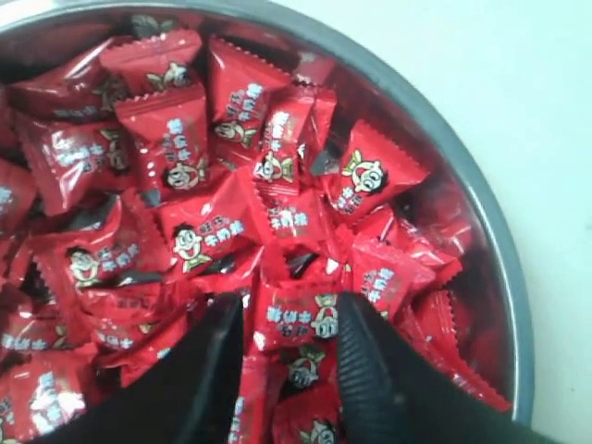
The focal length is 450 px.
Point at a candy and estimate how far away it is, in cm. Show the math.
Position in the image: (153, 64)
Opposite edges: (118, 75), (197, 53)
Size in the image = sqrt((197 - 118)^2 + (75 - 53)^2) = 82 px
Actual size: about 2.5 cm
Distance = focal length * actual size / size in the image = 450 * 2.5 / 82 = 13.7 cm
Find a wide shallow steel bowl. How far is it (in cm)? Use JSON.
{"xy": [43, 32], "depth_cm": 13.5}
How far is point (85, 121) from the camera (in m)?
0.154
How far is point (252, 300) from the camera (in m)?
0.145
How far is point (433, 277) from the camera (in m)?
0.153
